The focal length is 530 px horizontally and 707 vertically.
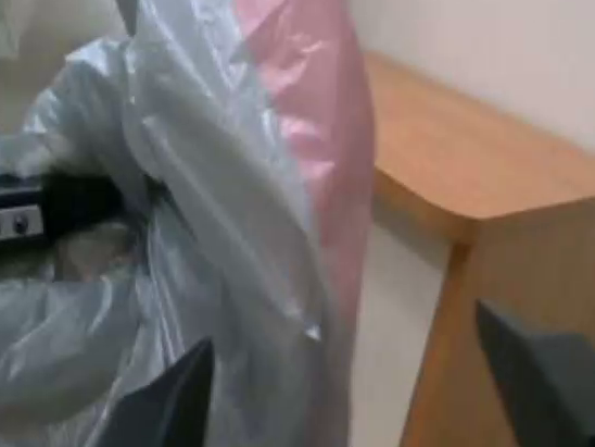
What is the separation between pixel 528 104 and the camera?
23.38 inches

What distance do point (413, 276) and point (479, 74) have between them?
379mm

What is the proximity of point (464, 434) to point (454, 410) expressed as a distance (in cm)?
3.5

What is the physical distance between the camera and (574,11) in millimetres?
551

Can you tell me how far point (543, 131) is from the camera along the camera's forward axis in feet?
1.879

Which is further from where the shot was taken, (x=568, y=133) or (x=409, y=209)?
(x=568, y=133)

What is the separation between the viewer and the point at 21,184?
19.7cm

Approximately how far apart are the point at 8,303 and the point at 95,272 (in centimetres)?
3.3

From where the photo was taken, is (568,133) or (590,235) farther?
(568,133)

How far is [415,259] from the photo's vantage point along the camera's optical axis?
325mm

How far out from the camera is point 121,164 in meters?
0.197

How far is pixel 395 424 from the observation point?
0.348 metres

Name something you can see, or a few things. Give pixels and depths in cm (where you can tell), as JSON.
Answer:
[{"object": "garbage bag", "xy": [228, 207]}, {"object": "table", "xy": [490, 173], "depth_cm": 37.4}]

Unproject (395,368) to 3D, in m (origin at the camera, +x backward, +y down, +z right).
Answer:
(-0.344, 0.072, 0.065)

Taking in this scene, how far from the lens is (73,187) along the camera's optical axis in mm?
201

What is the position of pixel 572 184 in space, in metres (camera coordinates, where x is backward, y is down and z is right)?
(-0.411, -0.023, 0.217)

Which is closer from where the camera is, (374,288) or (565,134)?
(374,288)

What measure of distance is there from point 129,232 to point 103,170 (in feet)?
0.065
